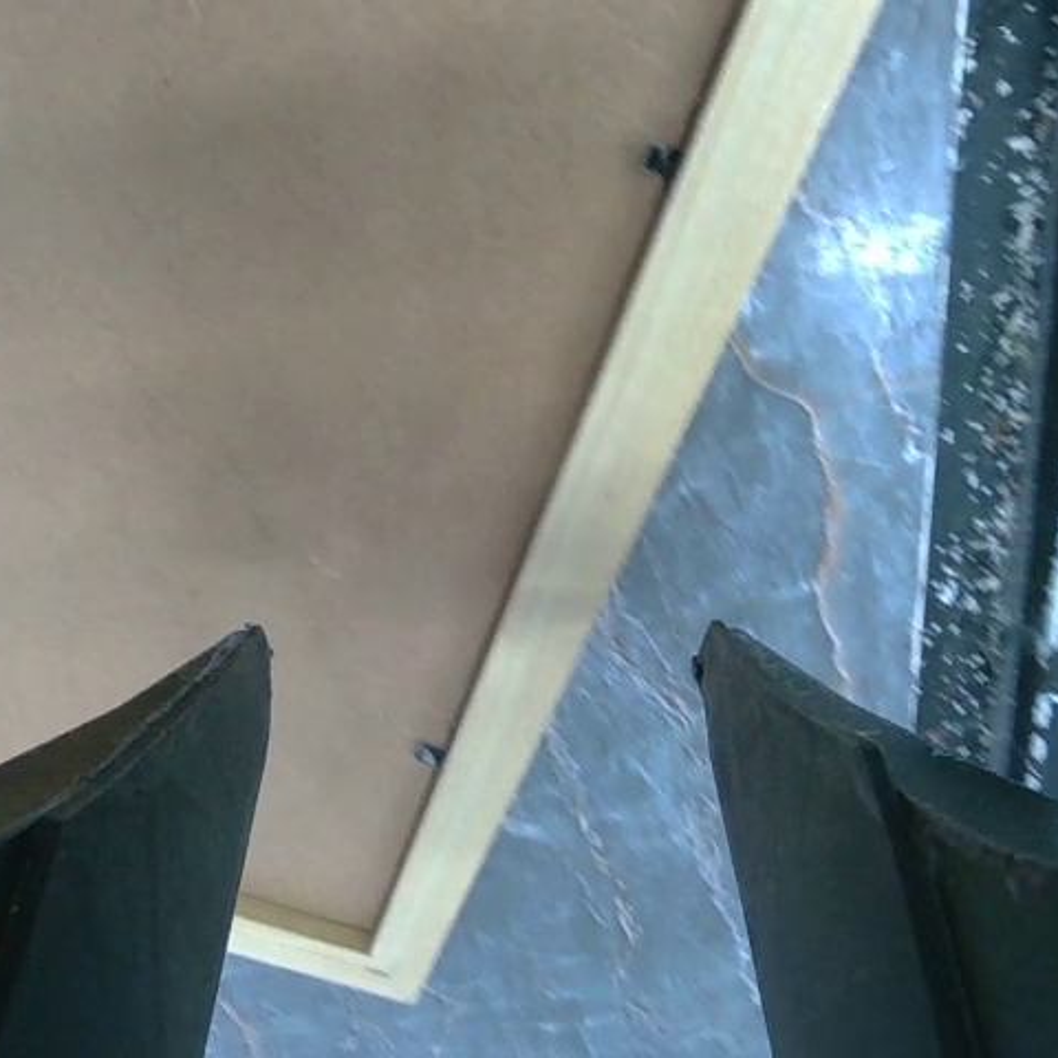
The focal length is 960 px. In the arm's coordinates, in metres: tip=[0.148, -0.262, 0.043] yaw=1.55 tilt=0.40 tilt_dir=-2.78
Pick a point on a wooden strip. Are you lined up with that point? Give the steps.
Wooden strip: pixel (552, 622)
Going straight down, the gripper lands at: (512, 558)
Gap right in the picture ≈ 0.008 m
Gap up in the picture ≈ -0.010 m
Picture right, in the arm's axes = (cos(yaw), sin(yaw)) = (cos(1.55), sin(1.55)) = (0.021, 1.000)
Picture up, in the arm's axes = (-sin(yaw), cos(yaw)) = (-1.000, 0.021)
Move = gap right * picture right + gap up * picture up = 0.008 * (0.021, 1.000) + (-0.010) * (-1.000, 0.021) = (0.010, 0.008) m
Goal = tip + move = (0.148, -0.262) + (0.010, 0.008) = (0.158, -0.254) m
Distance to move = sqrt(0.010^2 + 0.008^2) = 0.013 m
Lined up (within 0.02 m)? 0.013 < 0.02, so yes
